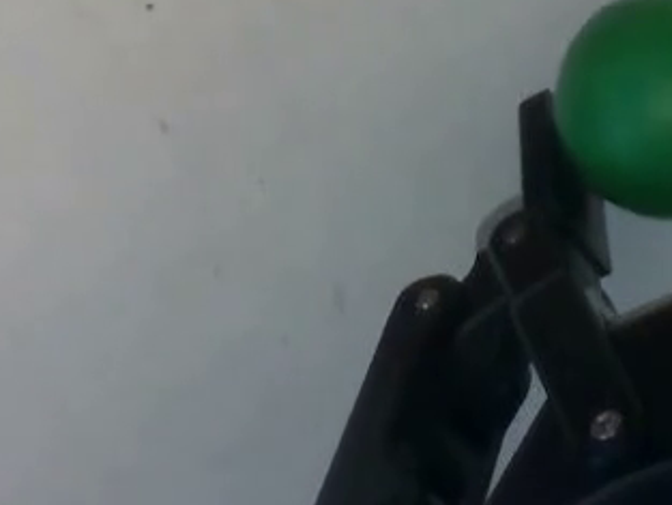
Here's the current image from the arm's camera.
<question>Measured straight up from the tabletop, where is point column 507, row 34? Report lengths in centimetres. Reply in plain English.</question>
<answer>Its height is 0.0 cm.</answer>
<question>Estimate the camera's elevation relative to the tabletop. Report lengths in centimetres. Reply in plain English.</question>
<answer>It's 35.0 cm up.</answer>
